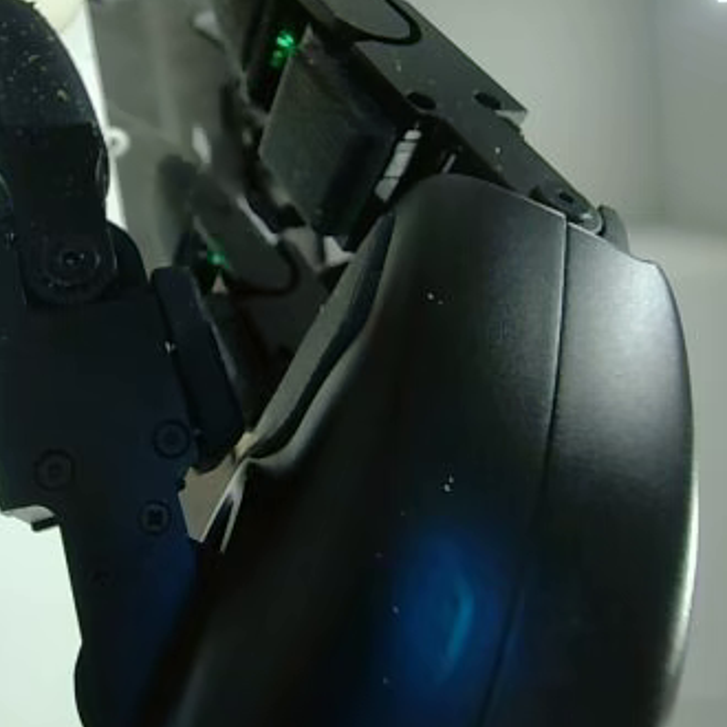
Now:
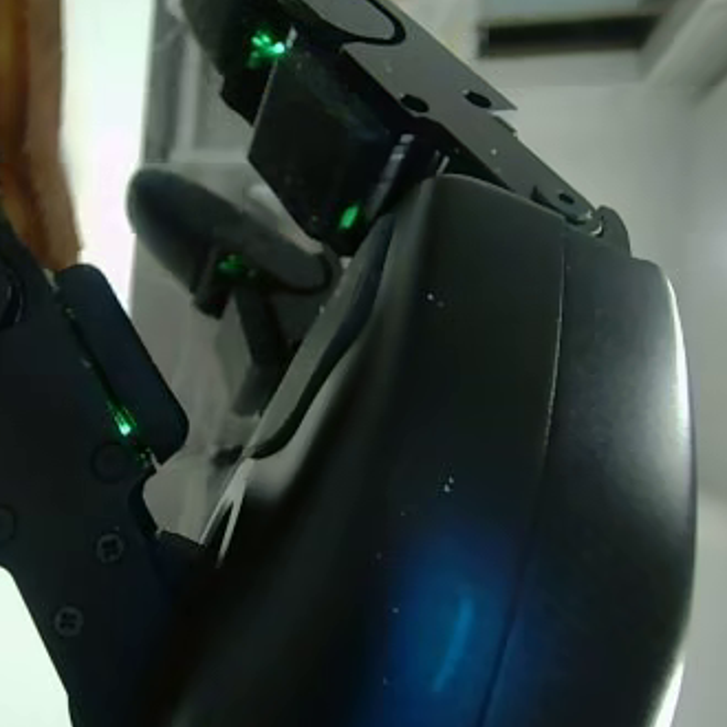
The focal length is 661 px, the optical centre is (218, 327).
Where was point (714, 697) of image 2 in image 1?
[718, 413]
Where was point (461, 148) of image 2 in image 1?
on the gripper
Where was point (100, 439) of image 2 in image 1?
on the gripper
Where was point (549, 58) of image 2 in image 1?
out of view
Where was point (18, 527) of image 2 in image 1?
on the gripper
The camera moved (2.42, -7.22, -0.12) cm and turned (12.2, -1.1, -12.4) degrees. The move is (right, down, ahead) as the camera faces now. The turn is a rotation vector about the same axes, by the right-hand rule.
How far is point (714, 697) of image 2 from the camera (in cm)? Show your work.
Same point in image 1: (718, 413)
Lens distortion: too large to triangulate
Estimated depth ~ 247.2 cm
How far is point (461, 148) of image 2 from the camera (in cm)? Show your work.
Same point in image 1: it moves with the camera, so can't triangulate
Estimated depth ~ 9.2 cm
